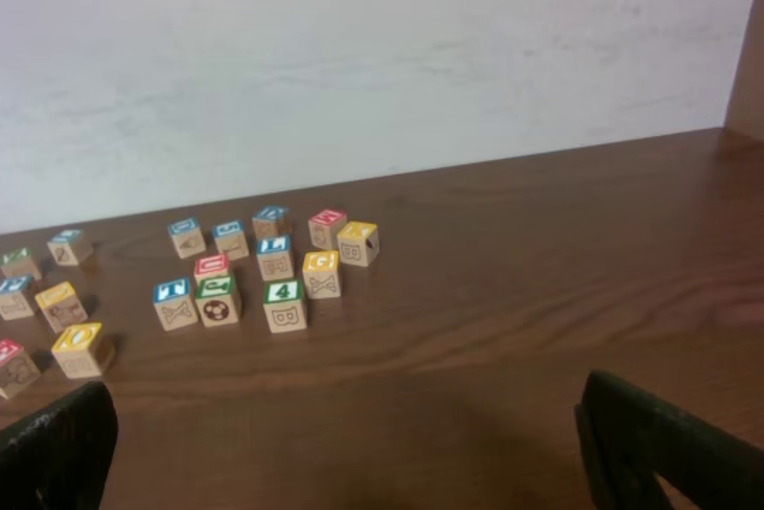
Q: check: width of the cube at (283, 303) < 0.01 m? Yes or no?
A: No.
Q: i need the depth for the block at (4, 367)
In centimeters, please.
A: 34.1 cm.
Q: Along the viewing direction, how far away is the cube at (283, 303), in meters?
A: 0.362 m.
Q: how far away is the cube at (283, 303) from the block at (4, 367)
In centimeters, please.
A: 21.3 cm.
